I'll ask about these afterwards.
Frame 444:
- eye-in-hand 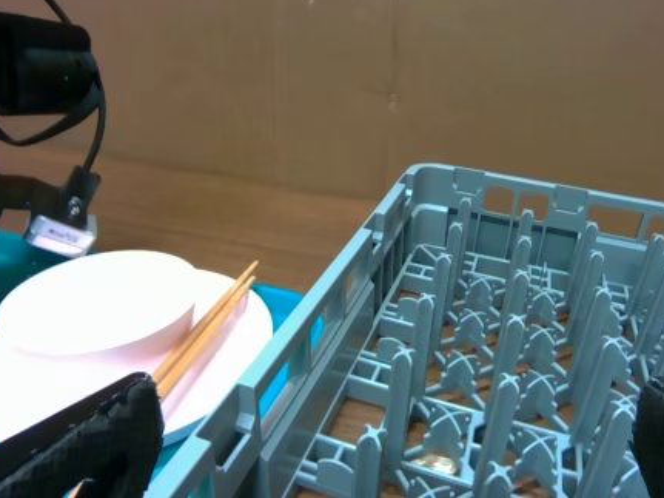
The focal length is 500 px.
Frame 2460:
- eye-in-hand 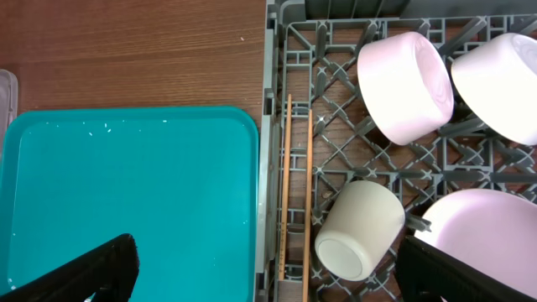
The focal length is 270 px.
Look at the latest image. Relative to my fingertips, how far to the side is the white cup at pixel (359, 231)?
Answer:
To be in line with the white cup at pixel (359, 231), the fingertips should slide 8.4 cm right.
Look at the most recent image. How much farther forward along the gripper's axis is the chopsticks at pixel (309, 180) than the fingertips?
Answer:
The gripper's remaining advance to be level with the chopsticks at pixel (309, 180) is 23.1 cm.
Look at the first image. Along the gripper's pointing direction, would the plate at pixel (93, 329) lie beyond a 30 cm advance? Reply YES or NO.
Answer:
NO
